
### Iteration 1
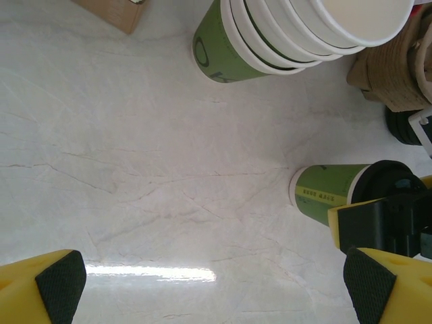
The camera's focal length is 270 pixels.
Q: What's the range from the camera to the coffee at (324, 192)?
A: ~268 mm.
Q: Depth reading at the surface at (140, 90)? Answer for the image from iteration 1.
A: ~256 mm.
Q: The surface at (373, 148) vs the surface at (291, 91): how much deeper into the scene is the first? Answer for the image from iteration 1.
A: ~70 mm.

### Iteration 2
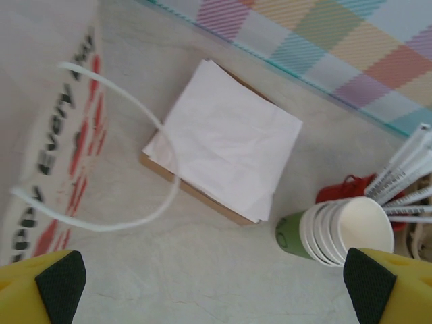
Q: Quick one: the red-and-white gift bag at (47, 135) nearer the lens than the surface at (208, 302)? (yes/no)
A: Yes.
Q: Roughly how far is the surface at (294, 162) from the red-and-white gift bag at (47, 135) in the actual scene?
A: ~451 mm.

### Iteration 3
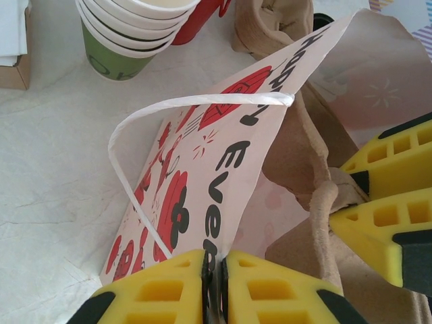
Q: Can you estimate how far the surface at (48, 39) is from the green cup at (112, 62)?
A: ~99 mm.
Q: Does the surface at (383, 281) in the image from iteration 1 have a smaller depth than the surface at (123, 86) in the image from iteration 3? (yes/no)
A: Yes.
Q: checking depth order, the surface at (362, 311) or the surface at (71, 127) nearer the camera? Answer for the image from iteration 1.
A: The surface at (362, 311).

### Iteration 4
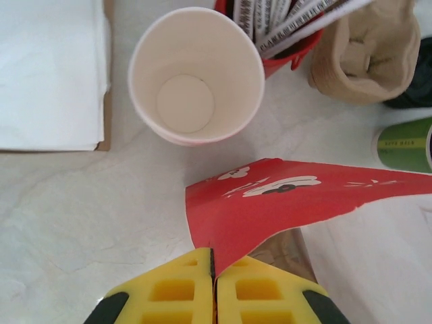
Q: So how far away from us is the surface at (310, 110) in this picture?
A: ~372 mm.
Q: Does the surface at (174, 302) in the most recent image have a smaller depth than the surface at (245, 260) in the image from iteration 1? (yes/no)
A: Yes.
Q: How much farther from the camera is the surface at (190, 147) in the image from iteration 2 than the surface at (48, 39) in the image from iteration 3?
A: 95 mm.
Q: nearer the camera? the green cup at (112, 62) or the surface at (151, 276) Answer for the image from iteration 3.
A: The surface at (151, 276).
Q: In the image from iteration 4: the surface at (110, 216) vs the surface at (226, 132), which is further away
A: The surface at (110, 216).
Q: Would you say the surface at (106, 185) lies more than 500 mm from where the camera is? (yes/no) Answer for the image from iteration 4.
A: No.
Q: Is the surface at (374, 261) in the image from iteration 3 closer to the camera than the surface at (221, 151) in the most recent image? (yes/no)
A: Yes.
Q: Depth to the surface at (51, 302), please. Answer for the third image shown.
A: ~275 mm.
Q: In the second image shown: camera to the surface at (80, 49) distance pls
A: ~182 mm.
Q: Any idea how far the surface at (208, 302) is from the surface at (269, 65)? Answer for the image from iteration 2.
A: ~480 mm.
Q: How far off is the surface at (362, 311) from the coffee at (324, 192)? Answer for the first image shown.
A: ~197 mm.
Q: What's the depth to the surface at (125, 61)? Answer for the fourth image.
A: ~326 mm.
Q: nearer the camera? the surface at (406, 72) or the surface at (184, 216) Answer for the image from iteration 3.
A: The surface at (184, 216).
